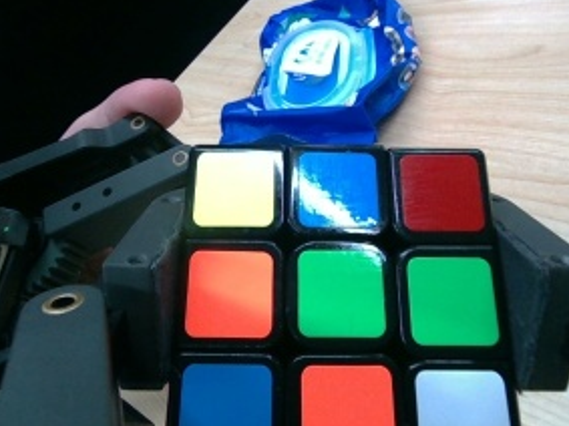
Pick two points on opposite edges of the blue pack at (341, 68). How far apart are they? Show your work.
Physical size: about 15.7 cm
Edge pixels: (222, 135), (412, 30)
Apparent size = sqrt((412 - 222)^2 + (135 - 30)^2) = 217 px
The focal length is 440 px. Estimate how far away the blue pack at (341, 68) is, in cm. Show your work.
Distance from the camera = focal length * physical size / apparent size = 440 * 15.7 / 217 = 31.8 cm
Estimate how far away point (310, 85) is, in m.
0.322
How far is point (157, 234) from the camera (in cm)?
7.8
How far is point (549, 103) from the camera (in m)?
0.246
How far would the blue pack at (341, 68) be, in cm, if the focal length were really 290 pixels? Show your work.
Distance from the camera = focal length * physical size / apparent size = 290 * 15.7 / 217 = 21.0 cm
